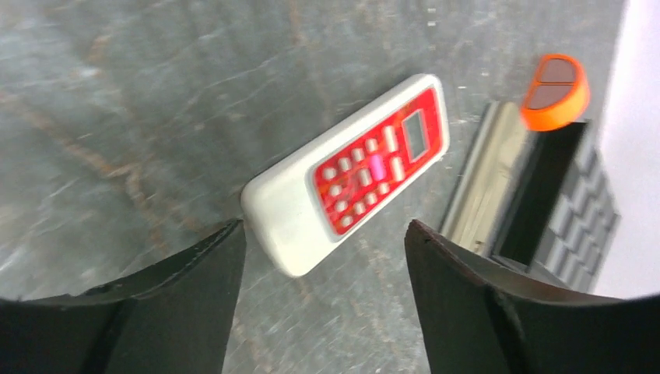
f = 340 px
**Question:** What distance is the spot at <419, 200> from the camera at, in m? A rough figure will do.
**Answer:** 0.24 m

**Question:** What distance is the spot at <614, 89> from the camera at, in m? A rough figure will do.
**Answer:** 0.48 m

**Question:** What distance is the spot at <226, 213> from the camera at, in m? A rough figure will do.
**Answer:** 0.15 m

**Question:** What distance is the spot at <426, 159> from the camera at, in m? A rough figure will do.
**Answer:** 0.20 m

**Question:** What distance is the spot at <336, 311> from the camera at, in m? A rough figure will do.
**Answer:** 0.21 m

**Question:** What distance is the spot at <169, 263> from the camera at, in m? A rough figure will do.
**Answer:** 0.09 m

